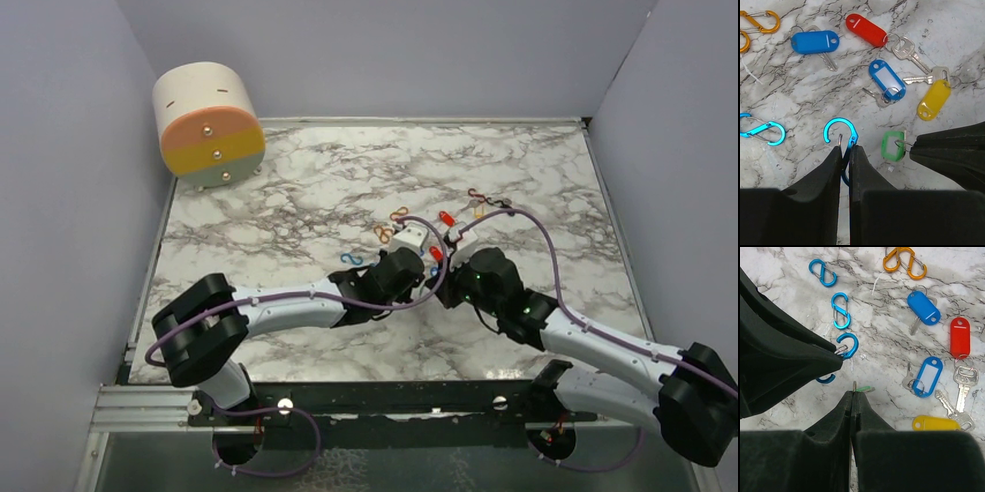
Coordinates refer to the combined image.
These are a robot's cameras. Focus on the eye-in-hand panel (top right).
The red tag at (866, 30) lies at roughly 23 centimetres from the camera.
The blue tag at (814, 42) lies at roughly 22 centimetres from the camera.
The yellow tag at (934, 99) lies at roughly 23 centimetres from the camera.
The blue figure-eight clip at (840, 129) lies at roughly 22 centimetres from the camera.
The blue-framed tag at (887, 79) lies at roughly 23 centimetres from the camera.
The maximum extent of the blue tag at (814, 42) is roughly 5 centimetres.
